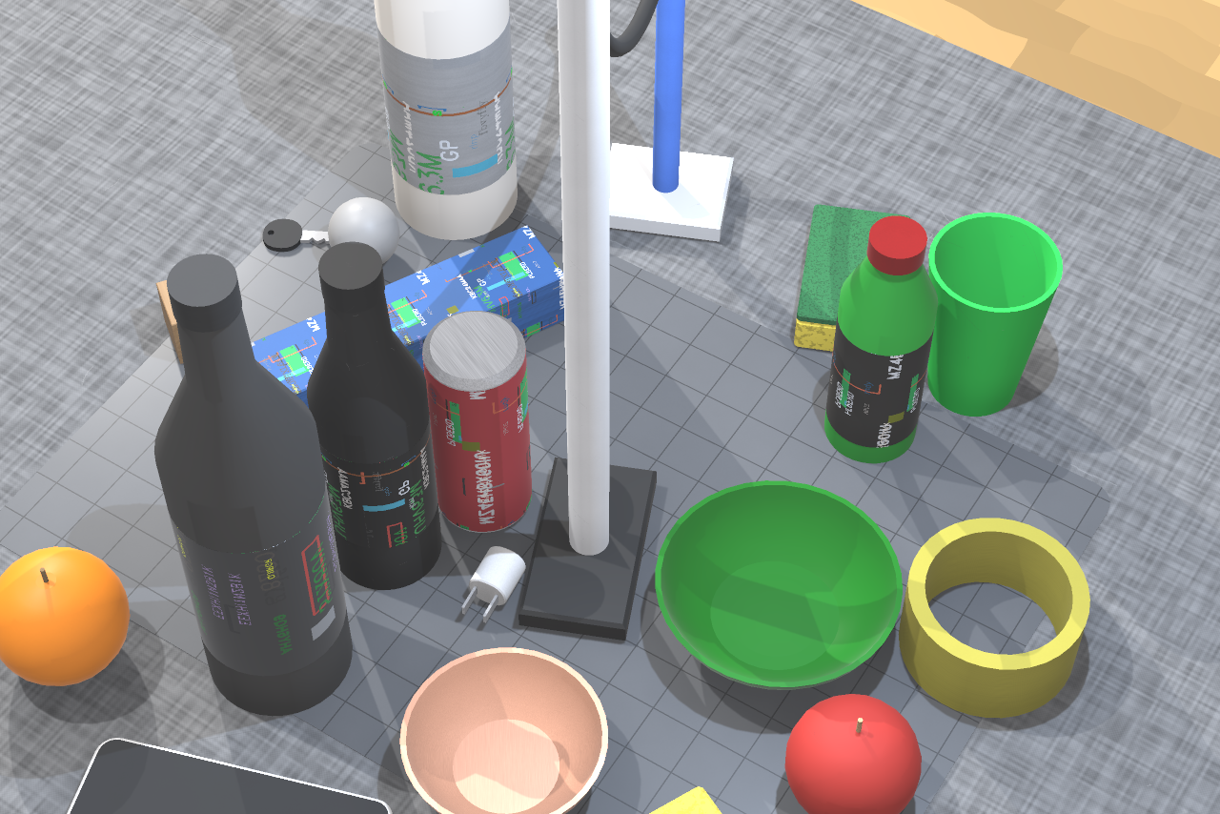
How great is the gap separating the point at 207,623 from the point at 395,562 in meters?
0.12

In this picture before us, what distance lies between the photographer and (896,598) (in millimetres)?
1194

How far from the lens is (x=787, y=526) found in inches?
49.11

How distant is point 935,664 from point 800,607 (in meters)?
0.09

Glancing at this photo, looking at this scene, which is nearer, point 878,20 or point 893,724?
point 893,724

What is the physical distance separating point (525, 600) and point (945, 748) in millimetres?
232

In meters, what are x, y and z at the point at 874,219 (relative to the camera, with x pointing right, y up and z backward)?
(0.158, 0.112, -1.368)

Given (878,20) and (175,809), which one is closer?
(175,809)

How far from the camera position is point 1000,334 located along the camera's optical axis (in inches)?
48.95

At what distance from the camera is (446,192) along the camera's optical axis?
1.36 meters

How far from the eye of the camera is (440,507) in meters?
1.26

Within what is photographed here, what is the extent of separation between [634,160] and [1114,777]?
0.49 metres

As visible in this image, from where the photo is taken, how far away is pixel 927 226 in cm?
140.6

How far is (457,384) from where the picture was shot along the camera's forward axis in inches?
45.70

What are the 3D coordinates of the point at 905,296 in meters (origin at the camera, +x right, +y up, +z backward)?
(0.154, 0.057, -1.195)

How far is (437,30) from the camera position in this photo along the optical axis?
1.26 metres

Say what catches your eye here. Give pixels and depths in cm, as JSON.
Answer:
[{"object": "bowl", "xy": [779, 584], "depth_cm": 123.9}, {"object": "bottle", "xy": [373, 429], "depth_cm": 113.1}]

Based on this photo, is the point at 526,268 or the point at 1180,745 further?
the point at 526,268
